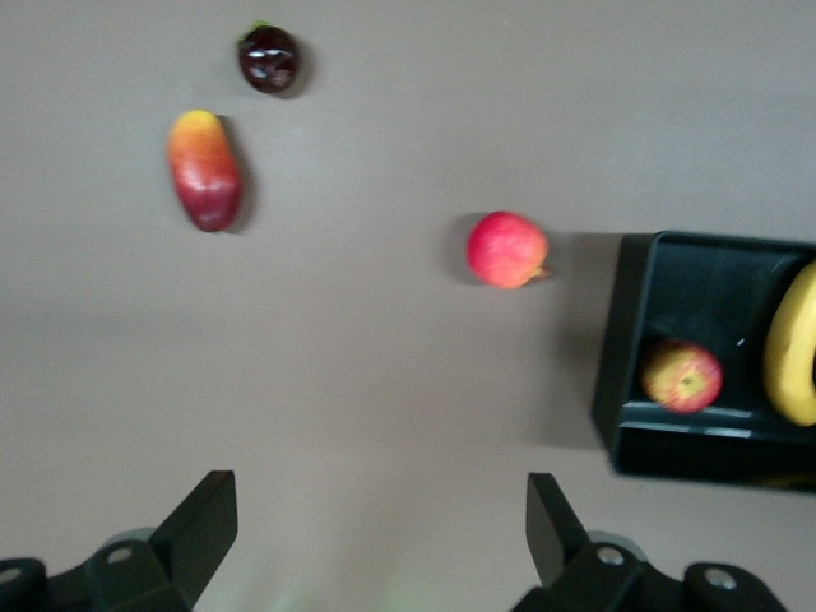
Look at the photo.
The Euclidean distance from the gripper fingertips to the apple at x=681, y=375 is 0.423 m.
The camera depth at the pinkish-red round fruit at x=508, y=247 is 0.466 m.
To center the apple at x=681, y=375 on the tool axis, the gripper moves 0.275 m right and 0.029 m down.
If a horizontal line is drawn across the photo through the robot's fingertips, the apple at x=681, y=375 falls above it.
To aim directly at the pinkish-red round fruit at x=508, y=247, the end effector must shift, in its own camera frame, up.
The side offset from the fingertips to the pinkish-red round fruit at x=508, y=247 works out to 0.100 m right.
